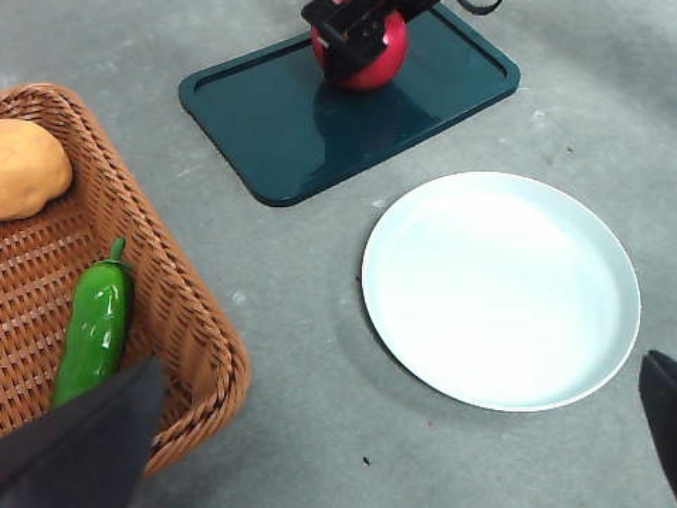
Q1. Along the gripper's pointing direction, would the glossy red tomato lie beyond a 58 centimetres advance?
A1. no

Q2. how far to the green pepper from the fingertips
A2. 30.7 centimetres.

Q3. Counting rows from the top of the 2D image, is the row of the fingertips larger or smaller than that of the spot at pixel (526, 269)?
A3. The row number is larger for the fingertips.

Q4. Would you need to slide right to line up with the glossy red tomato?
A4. no

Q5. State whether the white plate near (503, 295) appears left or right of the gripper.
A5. Hmm, right.

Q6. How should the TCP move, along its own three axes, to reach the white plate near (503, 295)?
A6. Shift 6.6 centimetres to the right, 13.4 centimetres down and 29.1 centimetres forward.

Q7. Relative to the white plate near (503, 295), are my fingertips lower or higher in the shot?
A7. In the shot, the fingertips appear lower than the white plate near (503, 295).

